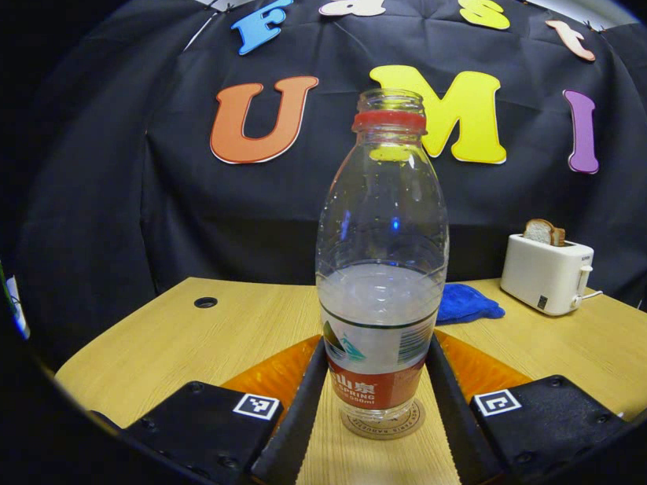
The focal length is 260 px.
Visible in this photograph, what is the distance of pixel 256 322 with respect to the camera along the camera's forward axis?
15.66 inches

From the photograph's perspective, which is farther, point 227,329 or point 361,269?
point 227,329

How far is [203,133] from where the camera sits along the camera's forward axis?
55.9 cm

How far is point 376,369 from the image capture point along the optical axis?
0.101m

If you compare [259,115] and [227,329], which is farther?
[259,115]

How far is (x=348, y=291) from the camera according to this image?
9.6cm

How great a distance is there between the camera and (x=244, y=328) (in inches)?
14.86

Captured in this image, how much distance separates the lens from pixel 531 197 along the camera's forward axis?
20.10 inches

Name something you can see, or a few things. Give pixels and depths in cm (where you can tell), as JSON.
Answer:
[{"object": "water bottle", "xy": [382, 261]}, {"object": "wooden table", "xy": [585, 346]}, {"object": "white toaster", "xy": [549, 273], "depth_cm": 30.3}]

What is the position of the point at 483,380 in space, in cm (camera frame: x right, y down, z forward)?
(6.2, 6.8, 7.5)

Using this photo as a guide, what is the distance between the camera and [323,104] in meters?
0.530

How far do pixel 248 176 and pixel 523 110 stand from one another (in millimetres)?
809

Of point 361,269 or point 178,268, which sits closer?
point 361,269

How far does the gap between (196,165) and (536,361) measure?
82.3 centimetres

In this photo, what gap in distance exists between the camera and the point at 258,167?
565mm

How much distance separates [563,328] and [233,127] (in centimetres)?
86.7

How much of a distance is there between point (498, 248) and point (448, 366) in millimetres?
604

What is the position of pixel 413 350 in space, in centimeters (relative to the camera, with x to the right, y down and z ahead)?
(3.9, 5.8, 10.1)
